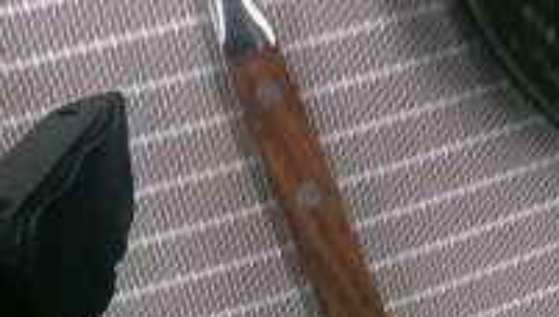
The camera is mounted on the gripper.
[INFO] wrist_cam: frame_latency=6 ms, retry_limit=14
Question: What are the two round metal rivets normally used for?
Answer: Fastening the handle in place

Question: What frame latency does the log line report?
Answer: 6 ms

Question: Given the spot at [87, 271] and the spot at [465, 62], return the one farther from the camera.
Answer: the spot at [465, 62]

Question: Guess how far the spot at [554, 246] is from the lens. (Unit: metres)
Answer: 0.181 m

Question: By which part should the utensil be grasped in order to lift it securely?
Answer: Handle

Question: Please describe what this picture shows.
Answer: A utensil with a brown wooden handle and a shiny metal neck lies on a striped woven surface, with a black gripper part at the left and a dark, curved object at the upper right.

